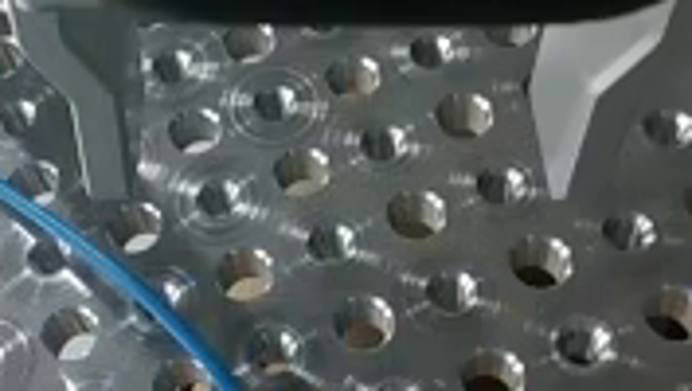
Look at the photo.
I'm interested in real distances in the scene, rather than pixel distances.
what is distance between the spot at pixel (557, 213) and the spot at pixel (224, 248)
Around 5.2 cm, point to point.
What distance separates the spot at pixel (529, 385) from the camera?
I'd estimate 17.5 cm.
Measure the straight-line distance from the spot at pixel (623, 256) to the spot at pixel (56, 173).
Around 9.2 cm.
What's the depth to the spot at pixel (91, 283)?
It's roughly 18.7 cm from the lens.
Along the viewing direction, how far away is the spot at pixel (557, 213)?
About 18.8 cm.
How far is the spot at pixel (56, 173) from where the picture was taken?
That's 19.6 cm.
